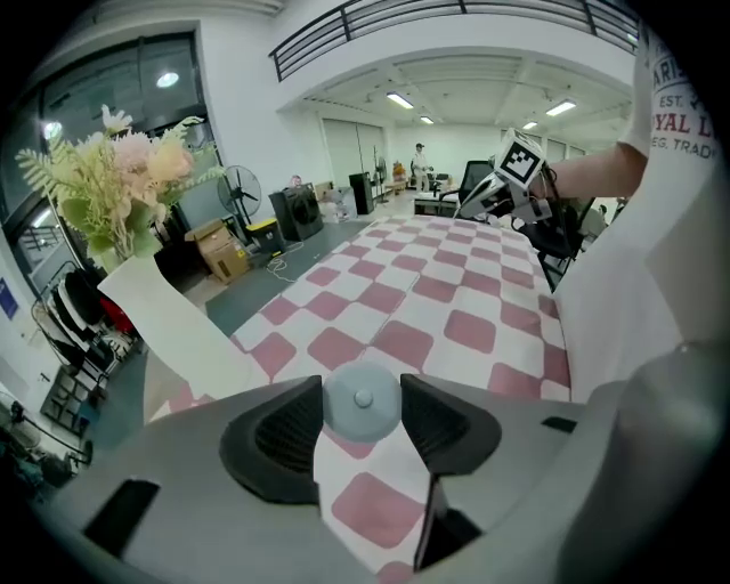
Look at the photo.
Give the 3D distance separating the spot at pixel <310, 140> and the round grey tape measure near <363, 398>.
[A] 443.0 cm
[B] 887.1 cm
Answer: [A] 443.0 cm
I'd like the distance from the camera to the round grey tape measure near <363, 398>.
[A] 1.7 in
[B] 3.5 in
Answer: [B] 3.5 in
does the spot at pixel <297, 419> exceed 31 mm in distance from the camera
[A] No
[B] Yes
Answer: [B] Yes
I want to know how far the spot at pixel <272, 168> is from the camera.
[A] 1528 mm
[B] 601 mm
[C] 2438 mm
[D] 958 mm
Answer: [C] 2438 mm
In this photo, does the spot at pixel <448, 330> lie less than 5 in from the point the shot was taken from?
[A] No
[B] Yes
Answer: [A] No
